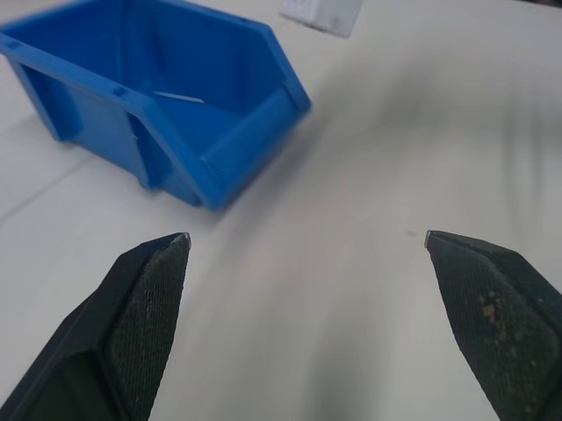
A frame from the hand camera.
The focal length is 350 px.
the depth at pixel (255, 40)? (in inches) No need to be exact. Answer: 9 inches.
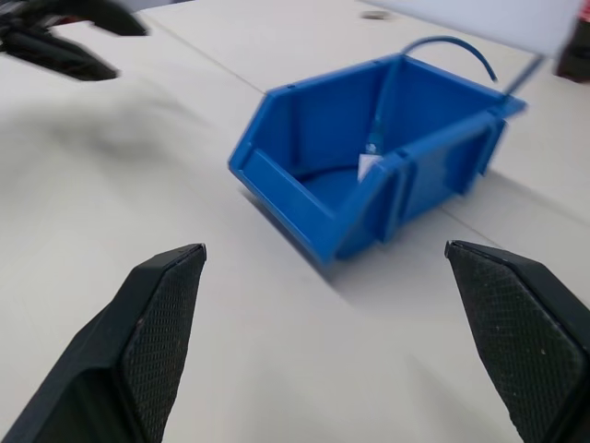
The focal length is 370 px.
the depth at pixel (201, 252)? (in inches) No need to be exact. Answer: 4 inches.
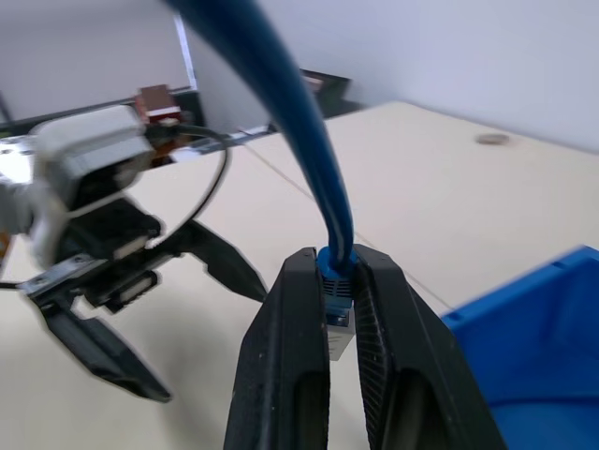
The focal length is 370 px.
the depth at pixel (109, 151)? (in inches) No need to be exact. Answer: 7 inches.
